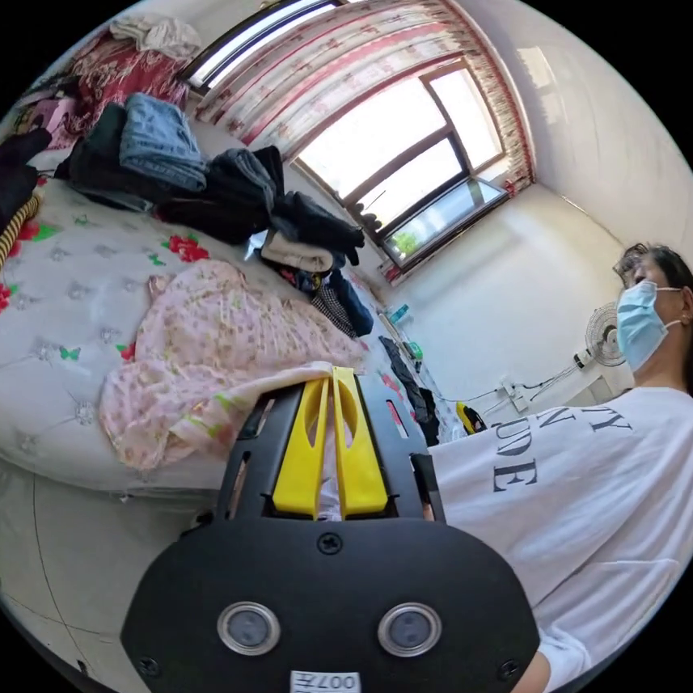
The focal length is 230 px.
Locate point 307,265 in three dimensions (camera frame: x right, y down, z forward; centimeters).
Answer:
(-16.2, -34.6, 93.2)

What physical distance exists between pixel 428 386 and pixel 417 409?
0.737 meters

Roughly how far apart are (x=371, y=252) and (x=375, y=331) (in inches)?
48.67

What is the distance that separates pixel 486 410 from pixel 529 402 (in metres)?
0.393

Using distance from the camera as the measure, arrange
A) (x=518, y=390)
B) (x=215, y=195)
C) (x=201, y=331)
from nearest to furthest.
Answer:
(x=201, y=331)
(x=215, y=195)
(x=518, y=390)

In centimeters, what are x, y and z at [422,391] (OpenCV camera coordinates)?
(55.3, 31.8, 157.5)

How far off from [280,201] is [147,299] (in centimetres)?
60.7

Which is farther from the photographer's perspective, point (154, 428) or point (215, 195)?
point (215, 195)

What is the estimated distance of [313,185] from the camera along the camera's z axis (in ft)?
5.681

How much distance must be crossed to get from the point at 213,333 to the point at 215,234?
0.499 m

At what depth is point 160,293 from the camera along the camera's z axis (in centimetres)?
40.9

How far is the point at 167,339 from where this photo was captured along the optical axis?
0.368 metres

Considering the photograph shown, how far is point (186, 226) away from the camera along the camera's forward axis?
623mm

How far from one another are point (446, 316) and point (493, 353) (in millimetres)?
628

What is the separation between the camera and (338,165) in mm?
1872

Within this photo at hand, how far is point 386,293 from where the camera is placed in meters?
2.828

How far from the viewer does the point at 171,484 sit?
0.788ft

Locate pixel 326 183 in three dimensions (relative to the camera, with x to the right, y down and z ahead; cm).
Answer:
(-18.3, -163.4, 197.0)

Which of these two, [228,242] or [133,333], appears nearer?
[133,333]

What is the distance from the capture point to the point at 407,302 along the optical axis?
2608mm

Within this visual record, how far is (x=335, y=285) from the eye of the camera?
100.4 cm

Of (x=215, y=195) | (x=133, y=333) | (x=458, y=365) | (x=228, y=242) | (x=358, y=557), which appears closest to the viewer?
(x=358, y=557)

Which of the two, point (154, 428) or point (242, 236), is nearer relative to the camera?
point (154, 428)
